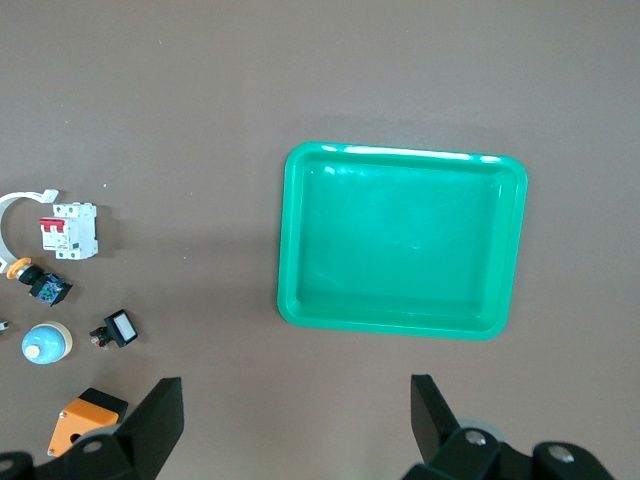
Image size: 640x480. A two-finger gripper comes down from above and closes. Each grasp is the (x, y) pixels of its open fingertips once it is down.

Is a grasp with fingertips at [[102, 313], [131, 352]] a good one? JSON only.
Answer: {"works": true}

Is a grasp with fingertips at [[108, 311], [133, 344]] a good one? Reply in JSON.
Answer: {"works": true}

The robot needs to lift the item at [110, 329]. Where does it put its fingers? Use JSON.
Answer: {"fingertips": [[99, 315], [137, 349]]}

